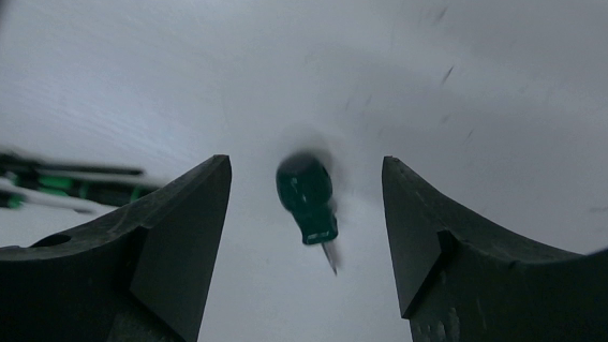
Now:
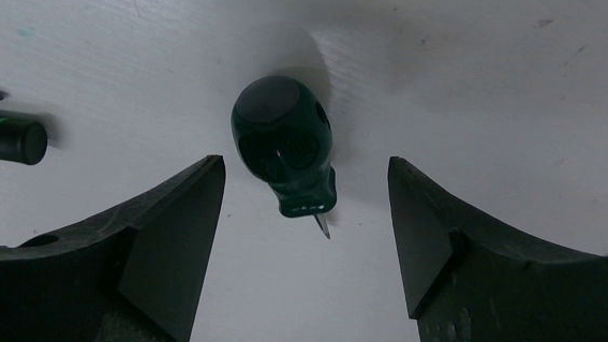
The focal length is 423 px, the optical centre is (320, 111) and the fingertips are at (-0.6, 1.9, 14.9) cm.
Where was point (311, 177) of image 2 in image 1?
[320, 210]
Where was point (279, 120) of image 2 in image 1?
[301, 171]
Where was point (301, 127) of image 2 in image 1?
[314, 175]
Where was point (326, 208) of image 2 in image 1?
[331, 236]
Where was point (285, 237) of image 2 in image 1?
[308, 280]
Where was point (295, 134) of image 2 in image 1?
[311, 179]
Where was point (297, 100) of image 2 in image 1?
[312, 161]
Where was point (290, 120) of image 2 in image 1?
[307, 171]
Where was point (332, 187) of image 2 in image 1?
[335, 224]
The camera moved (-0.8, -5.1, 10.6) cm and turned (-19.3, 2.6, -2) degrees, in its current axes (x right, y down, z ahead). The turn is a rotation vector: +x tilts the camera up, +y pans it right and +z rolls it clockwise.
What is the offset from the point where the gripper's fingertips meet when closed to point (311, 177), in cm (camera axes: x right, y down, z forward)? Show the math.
In image 1: (320, 210)
Lens distortion: small
Without the rotation = (320, 210) rotated by (19.3, -2.6, 2) degrees = (300, 65)
Shift in y = 65 − 177 = -112 px
Pixels from centre = 65 − 111 = -46 px
Depth = (focal length × move down − pixels from centre × move ahead) ÷ shift = (423 × (-5.1) − (-46) × 10.6) ÷ (-112) = (-2157.3 − (-487.6)) ÷ (-112) = -1669.7 ÷ (-112) = 14.9 cm
Right of the camera = (x − centre x) × depth ÷ focal length = (311 − 320) × 14.9 ÷ 423 = -0.3 cm
Down from the camera = (y − centre y) × depth ÷ focal length = (177 − 111) × 14.9 ÷ 423 = 2.3 cm
Offset = (right, down, depth) − fingertips = (-0.3, 2.3, 14.9) − (-0.6, 1.9, 14.9) = (0.3, 0.4, 0.0) cm
Between the fingers? yes
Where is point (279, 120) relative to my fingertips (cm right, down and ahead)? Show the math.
In image 1: (301, 171)
Lens distortion: small
Without the rotation = (301, 171) rotated by (19.3, -2.6, 2) degrees = (282, 26)
Shift in y = 26 − 120 = -94 px
Pixels from centre = 26 − 111 = -85 px
Depth = (focal length × move down − pixels from centre × move ahead) ÷ shift = (423 × (-5.1) − (-85) × 10.6) ÷ (-94) = (-2157.3 − (-901)) ÷ (-94) = -1256.3 ÷ (-94) = 13.4 cm
Right of the camera = (x − centre x) × depth ÷ focal length = (279 − 320) × 13.4 ÷ 423 = -1.3 cm
Down from the camera = (y − centre y) × depth ÷ focal length = (120 − 111) × 13.4 ÷ 423 = 0.3 cm
Offset = (right, down, depth) − fingertips = (-1.3, 0.3, 13.4) − (-0.6, 1.9, 14.9) = (-0.7, -1.6, -1.5) cm
Between the fingers? no
